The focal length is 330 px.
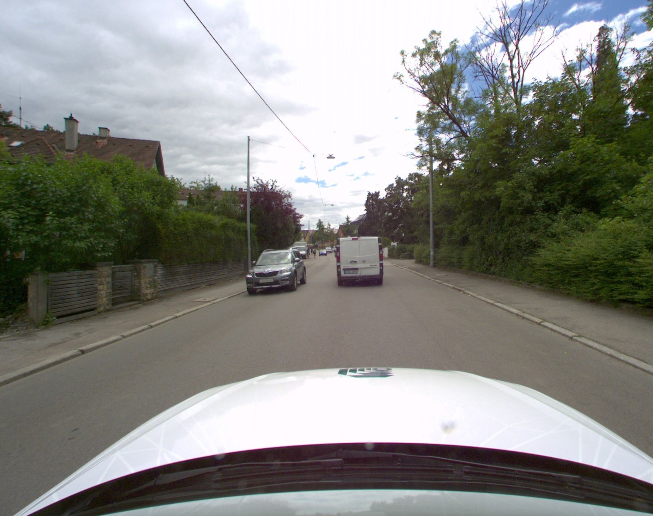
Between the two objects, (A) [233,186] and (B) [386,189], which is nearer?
(A) [233,186]

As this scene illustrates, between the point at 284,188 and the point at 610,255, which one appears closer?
the point at 610,255

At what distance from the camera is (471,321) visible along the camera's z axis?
630 centimetres

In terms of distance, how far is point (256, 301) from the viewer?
10321 millimetres

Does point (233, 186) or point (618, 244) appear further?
point (233, 186)

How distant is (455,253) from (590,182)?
812 cm

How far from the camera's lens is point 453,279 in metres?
13.9

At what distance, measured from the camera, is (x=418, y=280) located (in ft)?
49.0

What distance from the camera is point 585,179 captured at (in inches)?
375

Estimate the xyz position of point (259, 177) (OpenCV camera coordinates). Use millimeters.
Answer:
(-4827, -5933, 24909)

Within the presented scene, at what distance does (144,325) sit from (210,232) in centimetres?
804

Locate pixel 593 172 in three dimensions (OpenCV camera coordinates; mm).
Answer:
(8120, -2544, 9075)

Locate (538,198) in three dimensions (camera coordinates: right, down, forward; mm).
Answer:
(7151, -1966, 10256)

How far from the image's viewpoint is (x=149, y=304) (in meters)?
10.3

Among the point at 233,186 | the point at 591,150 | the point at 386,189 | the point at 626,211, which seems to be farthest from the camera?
the point at 386,189

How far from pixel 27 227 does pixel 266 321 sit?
5147mm

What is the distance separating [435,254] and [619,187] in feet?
43.5

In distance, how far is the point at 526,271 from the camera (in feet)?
34.4

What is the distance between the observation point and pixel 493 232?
1266 cm

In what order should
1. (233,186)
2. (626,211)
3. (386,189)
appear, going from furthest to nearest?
(386,189) > (233,186) > (626,211)

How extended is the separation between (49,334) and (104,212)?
3.46 metres

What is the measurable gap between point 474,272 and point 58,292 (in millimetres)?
14679

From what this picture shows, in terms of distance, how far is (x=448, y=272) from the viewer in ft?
57.3
